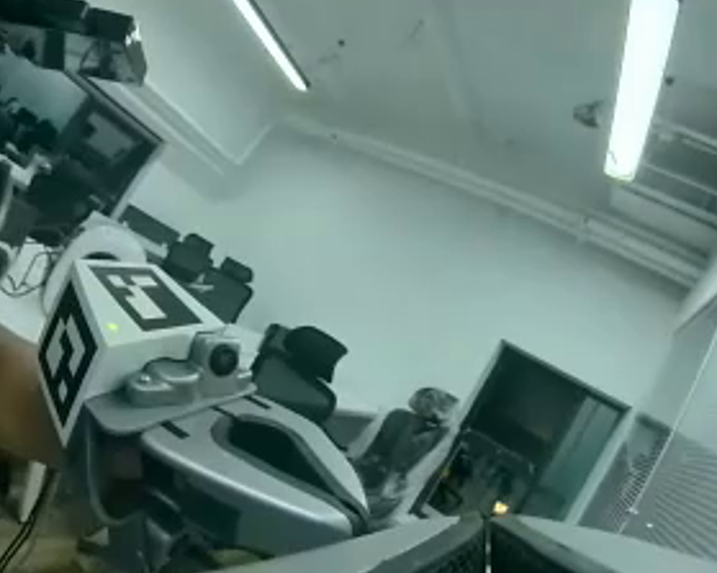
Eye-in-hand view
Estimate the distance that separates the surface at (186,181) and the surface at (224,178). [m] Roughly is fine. 0.51
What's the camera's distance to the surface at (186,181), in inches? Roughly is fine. 198
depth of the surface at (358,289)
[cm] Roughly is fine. 394
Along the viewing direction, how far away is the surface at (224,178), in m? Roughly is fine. 5.32
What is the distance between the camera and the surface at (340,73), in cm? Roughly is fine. 414
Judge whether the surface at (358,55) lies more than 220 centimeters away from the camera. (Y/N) Y.
